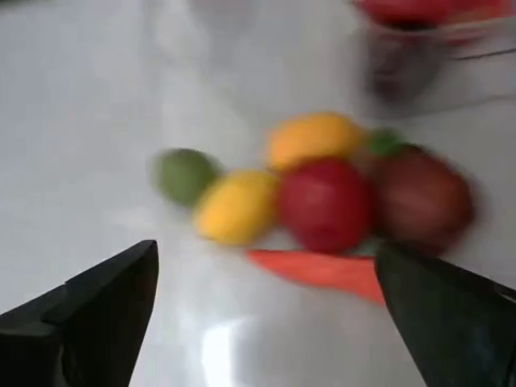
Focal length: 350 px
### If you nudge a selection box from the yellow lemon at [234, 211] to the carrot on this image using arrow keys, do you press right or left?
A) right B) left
A

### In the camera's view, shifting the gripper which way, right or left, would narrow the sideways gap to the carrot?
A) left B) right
B

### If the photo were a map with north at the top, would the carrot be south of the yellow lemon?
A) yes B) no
A

